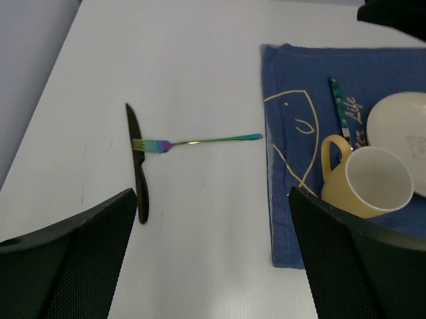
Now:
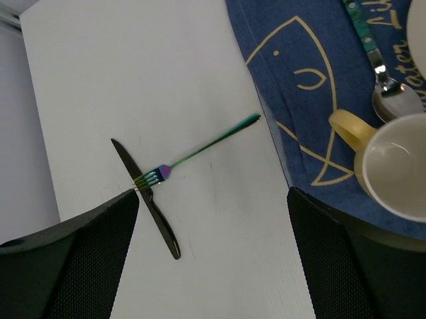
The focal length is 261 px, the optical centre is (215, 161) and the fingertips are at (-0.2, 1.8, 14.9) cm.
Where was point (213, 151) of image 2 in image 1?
[216, 147]
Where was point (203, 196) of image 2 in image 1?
[192, 177]
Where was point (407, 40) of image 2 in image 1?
[366, 128]
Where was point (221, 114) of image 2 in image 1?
[232, 124]
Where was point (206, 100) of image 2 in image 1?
[224, 110]
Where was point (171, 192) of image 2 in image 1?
[163, 164]
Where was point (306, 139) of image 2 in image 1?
[292, 163]
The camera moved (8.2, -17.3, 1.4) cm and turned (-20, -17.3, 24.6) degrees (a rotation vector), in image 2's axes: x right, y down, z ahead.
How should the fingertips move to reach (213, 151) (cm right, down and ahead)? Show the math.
Same point in image 1: (216, 147)
Lens distortion: small
With the camera's turn undone = (216, 147) rotated by (20, 17.3, -24.6) degrees = (271, 32)
Shift in y = 32 − 151 = -119 px
Pixels from centre = 32 − 161 = -129 px
Depth = (focal length × move down − pixels from centre × move ahead) / shift = (261 × (-17.3) − (-129) × 1.4) / (-119) = (-4515.3 − (-180.6)) / (-119) = -4334.7 / (-119) = 36.4 cm
Right of the camera = (x − centre x) × depth / focal length = (213 − 215) × 36.4 / 261 = -0.3 cm
Down from the camera = (y − centre y) × depth / focal length = (151 − 161) × 36.4 / 261 = -1.4 cm
From the fingertips = (right, down, depth) − fingertips = (-0.3, -1.4, 36.4) − (-0.2, 1.8, 14.9) = (-0.1, -3.2, 21.5) cm
Between the fingers? no
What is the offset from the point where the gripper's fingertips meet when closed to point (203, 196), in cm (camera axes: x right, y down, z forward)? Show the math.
Same point in image 1: (192, 177)
Lens distortion: small
With the camera's turn undone = (192, 177) rotated by (20, 17.3, -24.6) degrees = (260, 76)
Shift in y = 76 − 196 = -120 px
Pixels from centre = 76 − 161 = -85 px
Depth = (focal length × move down − pixels from centre × move ahead) / shift = (261 × (-17.3) − (-85) × 1.4) / (-120) = (-4515.3 − (-119)) / (-120) = -4396.3 / (-120) = 36.6 cm
Right of the camera = (x − centre x) × depth / focal length = (203 − 215) × 36.6 / 261 = -1.7 cm
Down from the camera = (y − centre y) × depth / focal length = (196 − 161) × 36.6 / 261 = 4.9 cm
From the fingertips = (right, down, depth) − fingertips = (-1.7, 4.9, 36.6) − (-0.2, 1.8, 14.9) = (-1.5, 3.1, 21.7) cm
Between the fingers? no
